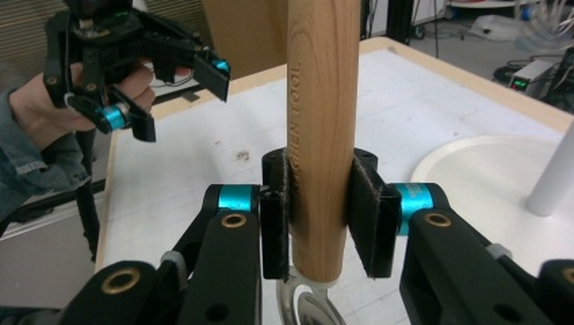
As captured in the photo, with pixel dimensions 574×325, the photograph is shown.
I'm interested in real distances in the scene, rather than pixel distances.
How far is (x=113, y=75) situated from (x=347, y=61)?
243 millimetres

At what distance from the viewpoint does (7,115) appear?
0.924 feet

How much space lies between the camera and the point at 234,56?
1.785m

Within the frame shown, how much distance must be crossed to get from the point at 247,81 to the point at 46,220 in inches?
50.97

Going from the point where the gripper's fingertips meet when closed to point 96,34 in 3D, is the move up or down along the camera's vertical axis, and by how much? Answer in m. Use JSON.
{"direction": "up", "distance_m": 0.104}

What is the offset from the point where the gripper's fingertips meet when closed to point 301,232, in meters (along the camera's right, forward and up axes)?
(-0.004, -0.018, -0.016)

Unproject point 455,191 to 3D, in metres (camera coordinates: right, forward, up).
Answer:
(0.158, 0.275, -0.028)

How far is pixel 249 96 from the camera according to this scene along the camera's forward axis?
0.498 m

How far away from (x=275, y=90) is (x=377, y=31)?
1.710 metres

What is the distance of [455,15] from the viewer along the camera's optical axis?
2.326 m

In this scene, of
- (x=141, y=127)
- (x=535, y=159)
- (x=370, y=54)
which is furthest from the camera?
(x=370, y=54)

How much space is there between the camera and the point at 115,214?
13.19 inches

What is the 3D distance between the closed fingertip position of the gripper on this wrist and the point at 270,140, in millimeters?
288

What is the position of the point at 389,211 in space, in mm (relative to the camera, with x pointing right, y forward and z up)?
(25, 72, -12)

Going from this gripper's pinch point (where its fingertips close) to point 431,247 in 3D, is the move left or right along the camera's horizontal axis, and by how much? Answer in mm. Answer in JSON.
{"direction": "right", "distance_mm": 20}

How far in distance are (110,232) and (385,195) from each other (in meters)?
0.332

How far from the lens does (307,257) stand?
96 mm

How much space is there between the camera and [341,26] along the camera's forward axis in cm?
7.8

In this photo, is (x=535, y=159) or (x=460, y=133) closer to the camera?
(x=535, y=159)

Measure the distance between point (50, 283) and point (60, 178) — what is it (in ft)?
3.390

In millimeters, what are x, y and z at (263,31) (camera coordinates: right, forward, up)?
(-143, 1745, 772)

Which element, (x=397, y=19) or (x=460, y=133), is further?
(x=397, y=19)

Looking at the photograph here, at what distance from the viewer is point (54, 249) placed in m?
1.170

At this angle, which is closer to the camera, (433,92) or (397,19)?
(433,92)

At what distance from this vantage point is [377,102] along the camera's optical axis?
429mm

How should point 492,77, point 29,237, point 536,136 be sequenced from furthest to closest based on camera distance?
point 492,77
point 29,237
point 536,136

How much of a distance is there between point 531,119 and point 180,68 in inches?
15.69
